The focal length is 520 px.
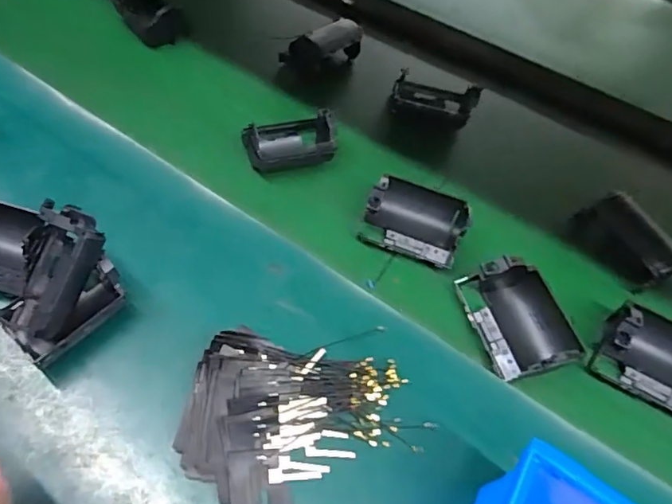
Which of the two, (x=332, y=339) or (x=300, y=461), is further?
(x=332, y=339)

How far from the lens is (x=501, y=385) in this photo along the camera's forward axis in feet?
1.155

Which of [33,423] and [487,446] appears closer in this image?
[33,423]

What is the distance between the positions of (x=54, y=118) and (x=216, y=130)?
0.137 m

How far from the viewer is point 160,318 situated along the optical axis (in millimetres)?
328

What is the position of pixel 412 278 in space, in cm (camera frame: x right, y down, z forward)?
(5.2, 1.7, 40.0)

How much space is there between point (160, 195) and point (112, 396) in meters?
0.145

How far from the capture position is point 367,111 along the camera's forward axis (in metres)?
0.533

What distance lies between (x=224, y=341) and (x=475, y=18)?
0.486 m

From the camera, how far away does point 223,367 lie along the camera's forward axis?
0.999 feet

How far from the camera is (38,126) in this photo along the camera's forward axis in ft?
1.233

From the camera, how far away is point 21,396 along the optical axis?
0.954ft

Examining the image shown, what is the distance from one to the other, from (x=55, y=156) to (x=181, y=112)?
127mm

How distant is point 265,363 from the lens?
0.316 m

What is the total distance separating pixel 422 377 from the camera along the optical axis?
346 mm

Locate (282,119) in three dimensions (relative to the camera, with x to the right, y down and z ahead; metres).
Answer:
(-0.049, -0.119, 0.454)

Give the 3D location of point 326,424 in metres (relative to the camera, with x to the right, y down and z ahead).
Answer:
(-0.009, 0.099, 0.319)

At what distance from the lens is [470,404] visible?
34.5 centimetres

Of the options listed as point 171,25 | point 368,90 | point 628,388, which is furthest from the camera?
point 368,90

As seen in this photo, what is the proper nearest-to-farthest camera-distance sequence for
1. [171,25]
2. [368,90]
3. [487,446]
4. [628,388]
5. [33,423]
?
[33,423], [487,446], [628,388], [171,25], [368,90]

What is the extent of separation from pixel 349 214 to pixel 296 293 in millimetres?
91

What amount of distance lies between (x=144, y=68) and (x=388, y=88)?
24.5cm
